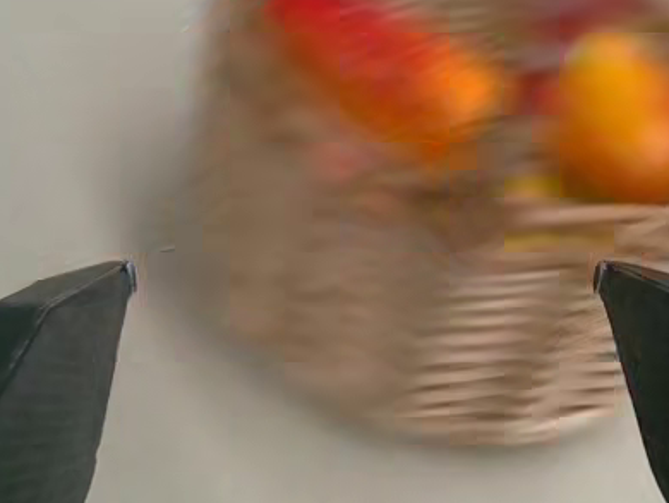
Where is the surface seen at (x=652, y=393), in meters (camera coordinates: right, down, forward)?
(0.042, 0.019, 0.089)

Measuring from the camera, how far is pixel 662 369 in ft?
0.282

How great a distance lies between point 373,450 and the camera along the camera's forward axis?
8.60 inches

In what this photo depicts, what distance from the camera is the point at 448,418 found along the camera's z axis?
20.4 cm

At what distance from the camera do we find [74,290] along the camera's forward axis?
0.080m

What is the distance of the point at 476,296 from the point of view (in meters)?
0.176

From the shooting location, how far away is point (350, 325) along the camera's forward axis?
0.198 metres

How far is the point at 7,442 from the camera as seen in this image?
2.49 inches

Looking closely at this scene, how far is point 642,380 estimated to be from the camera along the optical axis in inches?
3.62

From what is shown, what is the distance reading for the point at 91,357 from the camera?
85mm

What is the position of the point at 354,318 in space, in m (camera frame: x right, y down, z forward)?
(0.006, 0.019, 0.195)
